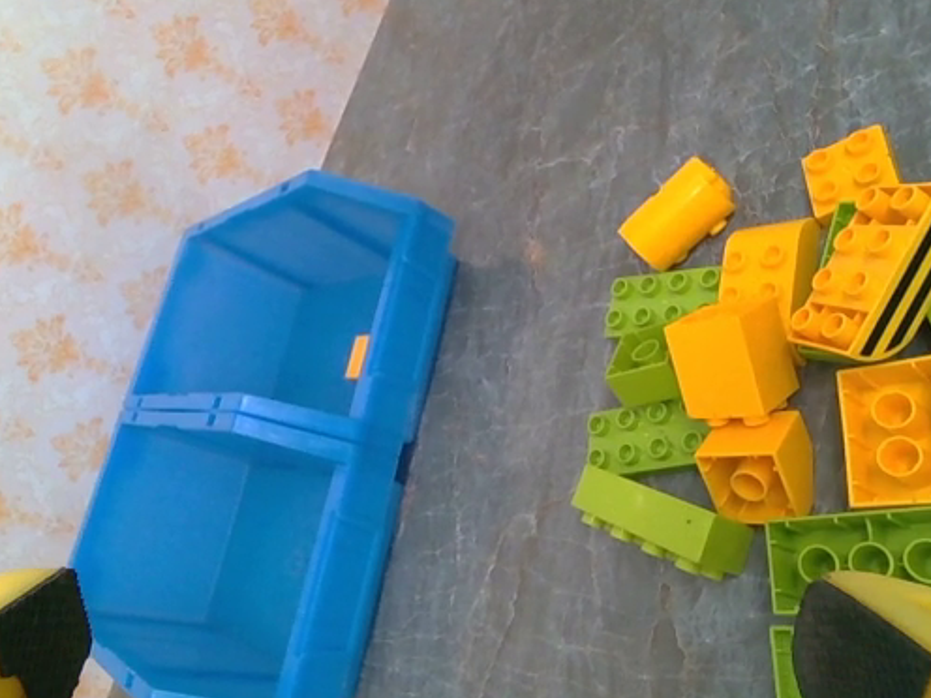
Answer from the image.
Looking at the front of a transparency of this image, is the lime green brick located at (656, 436) on the right or left of the orange brick located at (905, 440)?
Answer: Left
Looking at this photo, which side of the lime green brick located at (656, 436) holds the orange brick located at (905, 440), right or left?
Answer: Right
